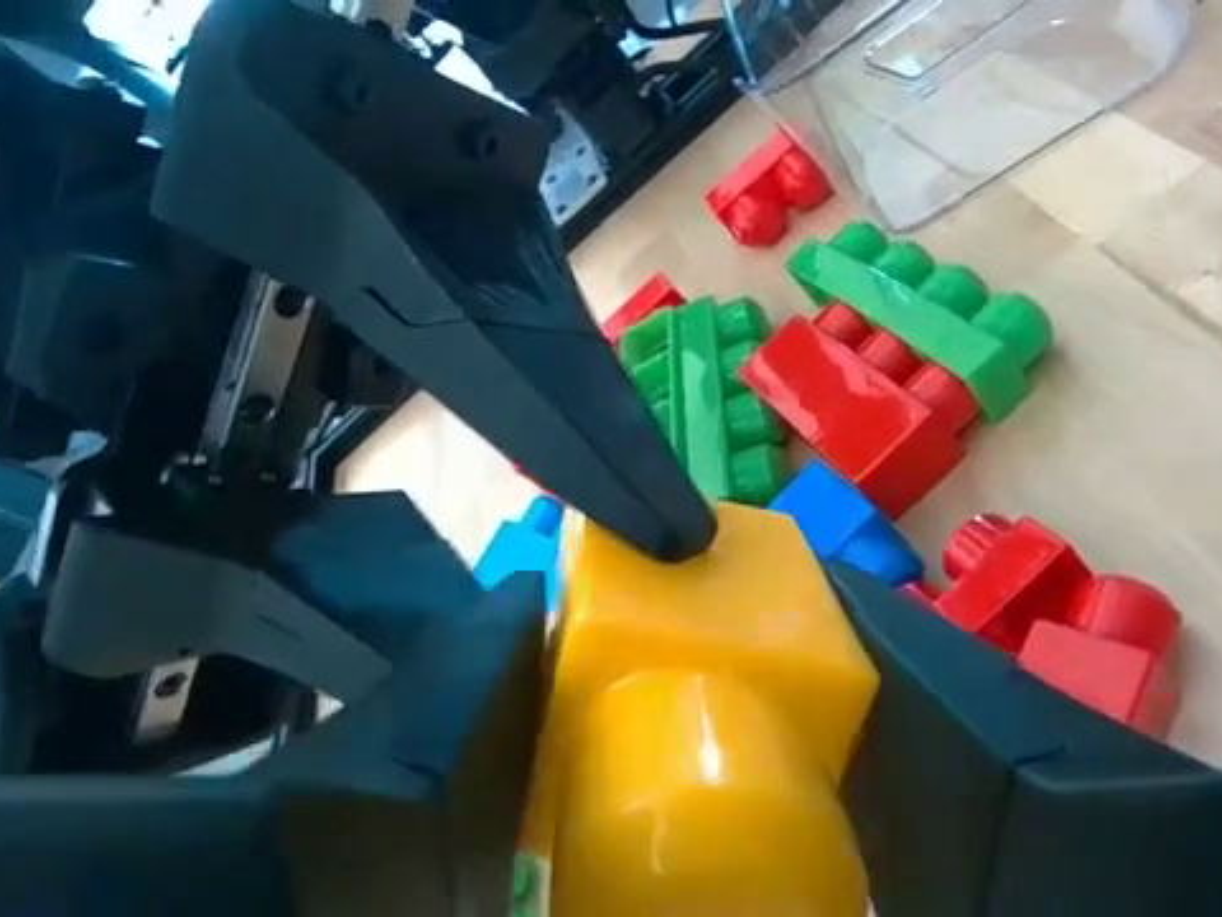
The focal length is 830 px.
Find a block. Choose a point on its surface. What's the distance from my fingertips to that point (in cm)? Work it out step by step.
Where the fingertips would meet: pixel (679, 612), depth ≈ 11.0 cm
Block: pixel (698, 701), depth ≈ 7.7 cm
Ahead = object depth - fingertip depth = 7.7 - 11.0 = -3.3 cm
Right of the fingertips ≈ -0.1 cm
Down from the fingertips ≈ 0.3 cm
Distance = sqrt(ahead^2 + right^2 + down^2) = sqrt((-3.3)^2 + (-0.1)^2 + 0.3^2) = 3.3 cm
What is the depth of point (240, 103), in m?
0.096
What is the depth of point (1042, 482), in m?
0.286
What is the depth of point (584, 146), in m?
0.594
